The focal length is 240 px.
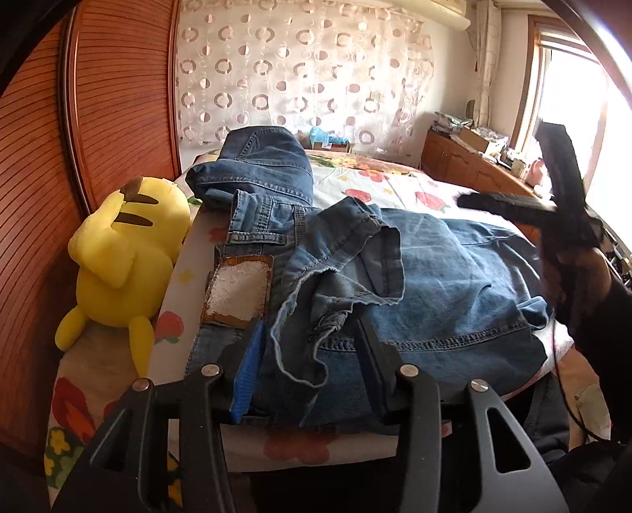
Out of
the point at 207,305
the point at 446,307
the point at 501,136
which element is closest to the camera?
the point at 207,305

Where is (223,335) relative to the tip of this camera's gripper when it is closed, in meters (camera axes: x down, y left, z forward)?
(0.012, 0.058, 0.022)

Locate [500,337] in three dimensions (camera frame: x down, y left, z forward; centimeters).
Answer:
(6.2, -16.5, 15.7)

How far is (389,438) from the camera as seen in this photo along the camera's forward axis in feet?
0.422

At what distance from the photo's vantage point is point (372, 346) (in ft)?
0.291

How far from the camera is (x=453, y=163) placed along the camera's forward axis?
1578 mm

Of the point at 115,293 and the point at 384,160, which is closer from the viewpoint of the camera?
the point at 115,293

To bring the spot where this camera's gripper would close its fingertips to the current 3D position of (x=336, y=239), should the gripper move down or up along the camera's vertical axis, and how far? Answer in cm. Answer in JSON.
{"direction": "up", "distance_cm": 5.7}

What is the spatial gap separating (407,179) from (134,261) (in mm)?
566

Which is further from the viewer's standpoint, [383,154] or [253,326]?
[383,154]

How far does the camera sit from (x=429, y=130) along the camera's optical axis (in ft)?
5.818

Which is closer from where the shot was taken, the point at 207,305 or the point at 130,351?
the point at 207,305

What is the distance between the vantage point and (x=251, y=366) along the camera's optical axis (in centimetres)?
8.7

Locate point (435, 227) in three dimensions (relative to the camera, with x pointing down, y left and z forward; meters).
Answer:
(-0.049, -0.164, 0.287)

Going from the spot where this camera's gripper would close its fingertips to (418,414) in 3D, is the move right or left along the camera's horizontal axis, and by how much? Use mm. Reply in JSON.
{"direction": "right", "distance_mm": 31}

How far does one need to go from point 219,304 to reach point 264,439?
0.331 ft

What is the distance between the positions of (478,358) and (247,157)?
39.0 cm

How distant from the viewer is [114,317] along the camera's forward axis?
1.068 ft

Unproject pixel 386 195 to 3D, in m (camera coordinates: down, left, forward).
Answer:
(-0.122, -0.134, 0.403)

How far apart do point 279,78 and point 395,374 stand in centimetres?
203.1

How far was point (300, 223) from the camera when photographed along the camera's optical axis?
0.762 ft

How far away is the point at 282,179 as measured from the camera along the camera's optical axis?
28.2cm

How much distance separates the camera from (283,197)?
0.271 m

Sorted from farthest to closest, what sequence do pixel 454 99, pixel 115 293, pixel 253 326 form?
pixel 454 99 → pixel 115 293 → pixel 253 326

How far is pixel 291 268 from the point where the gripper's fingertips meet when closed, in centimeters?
5.9

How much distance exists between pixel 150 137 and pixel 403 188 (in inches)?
36.89

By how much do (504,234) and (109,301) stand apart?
28.08 inches
